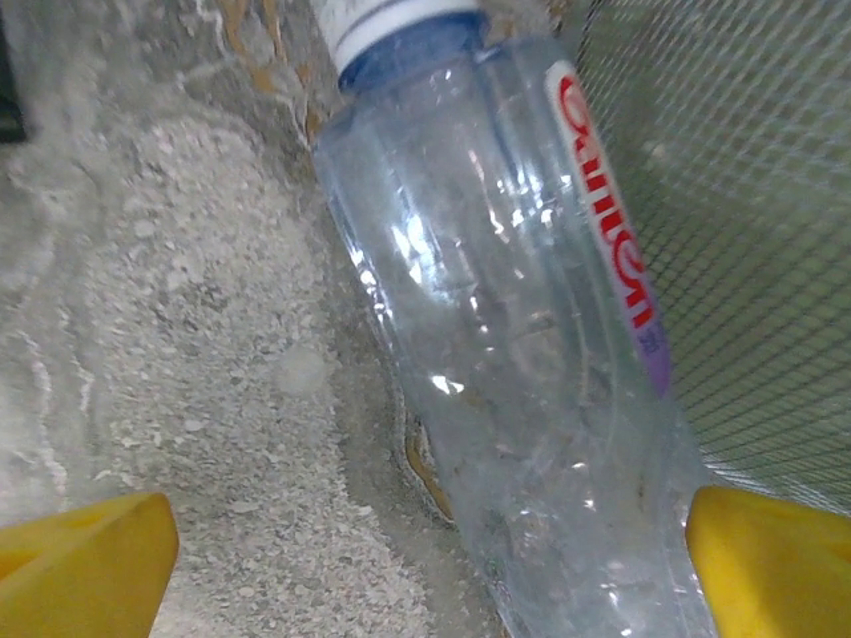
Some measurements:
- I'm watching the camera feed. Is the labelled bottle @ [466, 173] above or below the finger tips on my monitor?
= above
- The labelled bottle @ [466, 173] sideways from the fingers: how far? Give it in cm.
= 0.6 to the right
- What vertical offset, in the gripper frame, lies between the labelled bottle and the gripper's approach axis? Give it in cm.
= 5.6 up
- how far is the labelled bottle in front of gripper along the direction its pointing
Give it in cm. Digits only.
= 2.3
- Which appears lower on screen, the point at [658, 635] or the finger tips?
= the point at [658, 635]
